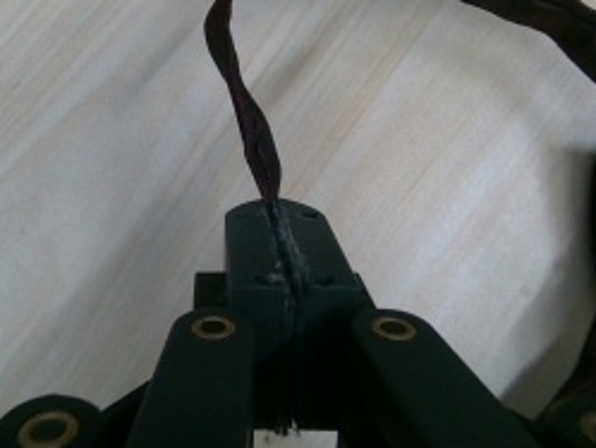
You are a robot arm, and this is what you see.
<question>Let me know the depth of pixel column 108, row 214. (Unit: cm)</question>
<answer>14.6 cm</answer>
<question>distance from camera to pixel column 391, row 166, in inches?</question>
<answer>6.3 in</answer>
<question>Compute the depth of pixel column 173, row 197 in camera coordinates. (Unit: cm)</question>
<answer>14.9 cm</answer>
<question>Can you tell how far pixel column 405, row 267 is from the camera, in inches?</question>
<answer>6.2 in</answer>
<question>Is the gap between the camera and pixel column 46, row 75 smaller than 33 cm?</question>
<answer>Yes</answer>
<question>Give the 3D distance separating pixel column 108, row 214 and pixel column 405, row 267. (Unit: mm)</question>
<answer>88 mm</answer>
